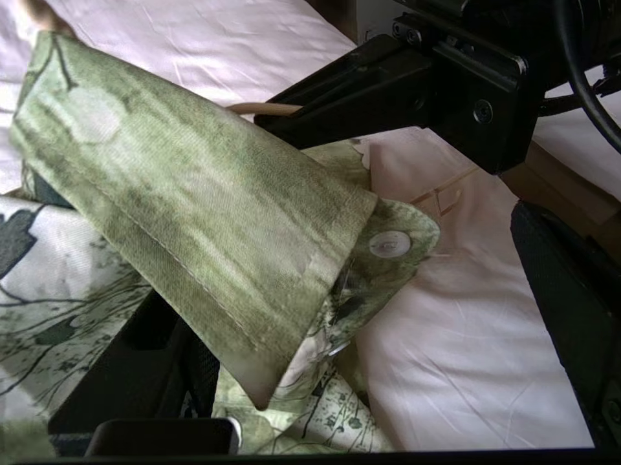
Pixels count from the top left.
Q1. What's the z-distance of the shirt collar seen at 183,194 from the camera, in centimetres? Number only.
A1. 11.3

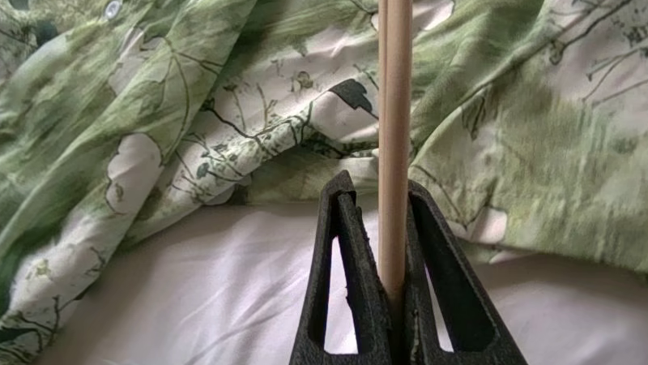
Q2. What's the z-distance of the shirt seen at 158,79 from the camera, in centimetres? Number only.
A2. 27.0

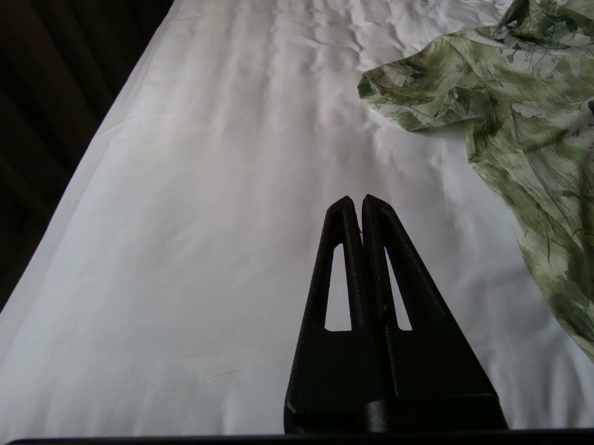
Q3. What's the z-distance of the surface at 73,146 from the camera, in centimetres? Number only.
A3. 142.4

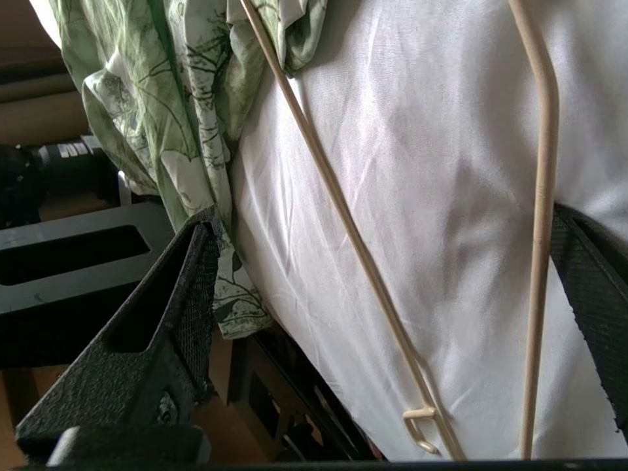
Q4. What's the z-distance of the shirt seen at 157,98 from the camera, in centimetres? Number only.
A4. 27.6

